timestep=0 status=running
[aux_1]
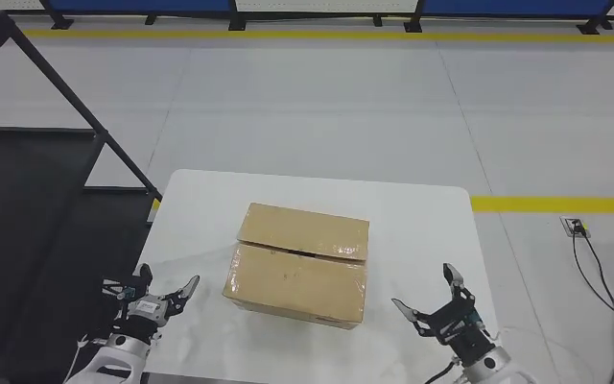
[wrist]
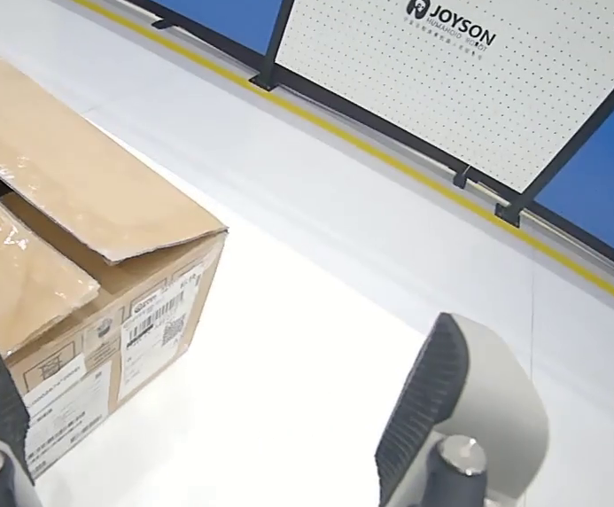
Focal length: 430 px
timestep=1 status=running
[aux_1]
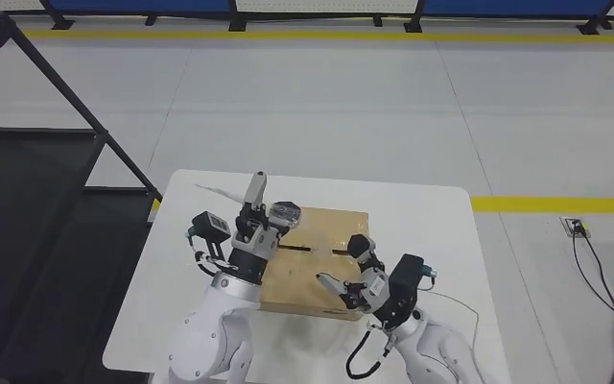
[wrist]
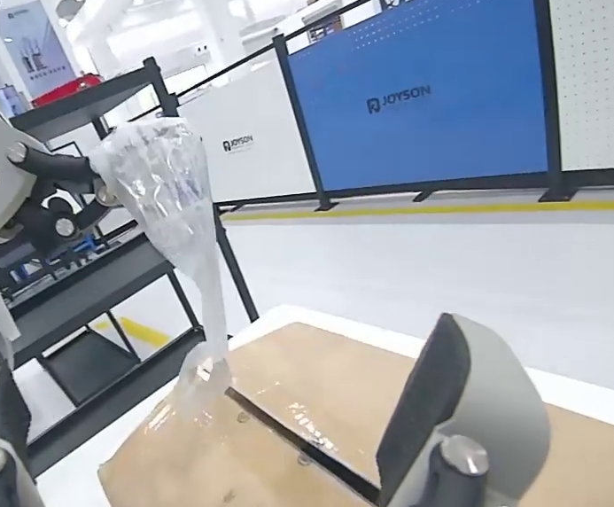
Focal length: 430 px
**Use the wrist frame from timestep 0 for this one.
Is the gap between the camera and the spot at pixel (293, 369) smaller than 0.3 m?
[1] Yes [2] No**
2

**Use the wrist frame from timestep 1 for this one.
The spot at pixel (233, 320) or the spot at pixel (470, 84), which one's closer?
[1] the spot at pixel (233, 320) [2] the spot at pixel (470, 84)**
1

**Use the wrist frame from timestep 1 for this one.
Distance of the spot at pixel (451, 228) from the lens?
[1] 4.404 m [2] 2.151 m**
2

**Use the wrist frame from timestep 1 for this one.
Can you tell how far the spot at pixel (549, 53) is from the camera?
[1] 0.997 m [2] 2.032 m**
2

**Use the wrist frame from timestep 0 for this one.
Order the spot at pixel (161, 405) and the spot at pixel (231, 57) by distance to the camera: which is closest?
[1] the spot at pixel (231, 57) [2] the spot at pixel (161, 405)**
2

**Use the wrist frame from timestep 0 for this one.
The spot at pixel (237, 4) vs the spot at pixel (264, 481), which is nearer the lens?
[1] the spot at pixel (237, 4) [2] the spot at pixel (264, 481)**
2

